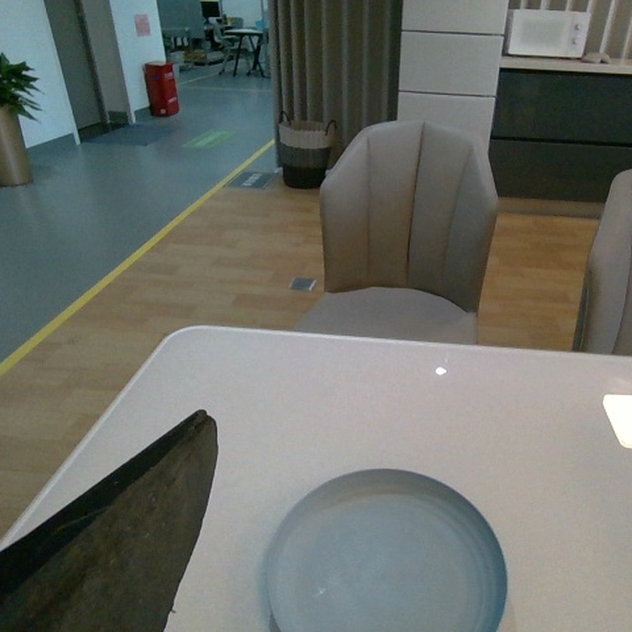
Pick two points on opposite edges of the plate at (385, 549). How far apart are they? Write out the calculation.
True size ≈ 20.7 cm
Opposite edges: (269, 550), (500, 550)
Size in pixels = 500 - 269 = 231 px
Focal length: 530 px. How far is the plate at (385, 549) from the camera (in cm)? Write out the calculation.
Distance from the camera = focal length · true size / size in pixels = 530 · 20.7 / 231 = 47.5 cm
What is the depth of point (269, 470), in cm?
56.7
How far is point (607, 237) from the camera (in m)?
1.139
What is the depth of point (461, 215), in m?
1.323
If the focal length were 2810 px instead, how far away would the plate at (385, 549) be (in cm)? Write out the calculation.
Distance from the camera = focal length · true size / size in pixels = 2810 · 20.7 / 231 = 251.8 cm
